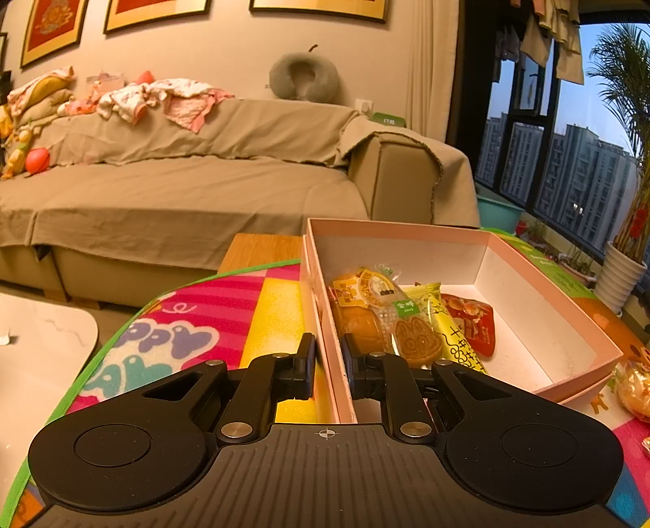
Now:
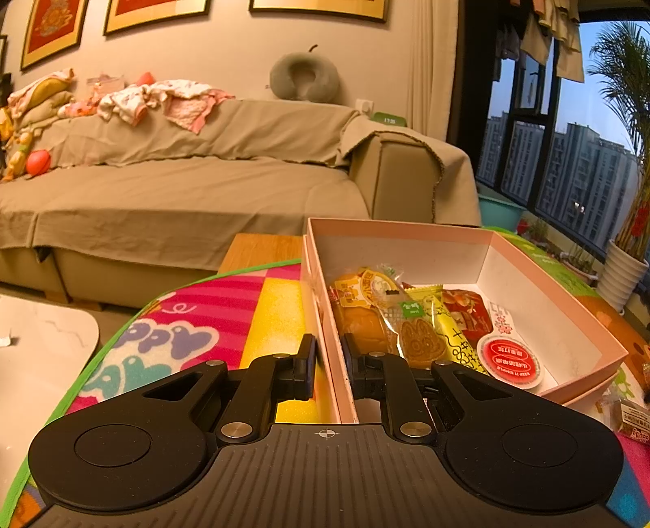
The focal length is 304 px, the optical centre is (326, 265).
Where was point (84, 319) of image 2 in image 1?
[83, 318]
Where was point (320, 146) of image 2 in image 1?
[319, 145]
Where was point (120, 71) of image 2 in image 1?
[120, 70]
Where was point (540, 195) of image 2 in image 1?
[539, 196]
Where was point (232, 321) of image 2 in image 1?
[232, 320]
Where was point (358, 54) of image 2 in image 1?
[358, 54]
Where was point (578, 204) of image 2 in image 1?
[576, 205]
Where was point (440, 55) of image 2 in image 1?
[440, 56]
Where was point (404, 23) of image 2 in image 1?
[404, 24]
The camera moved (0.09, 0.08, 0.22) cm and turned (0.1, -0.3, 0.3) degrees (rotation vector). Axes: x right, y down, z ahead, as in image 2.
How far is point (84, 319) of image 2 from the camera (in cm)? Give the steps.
In image 1: (83, 318)
Lens distortion: too large to triangulate
Estimated depth ~ 34.3 cm
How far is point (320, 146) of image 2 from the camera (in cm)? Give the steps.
In image 1: (319, 145)
Lens distortion: too large to triangulate
Estimated depth ~ 123.8 cm
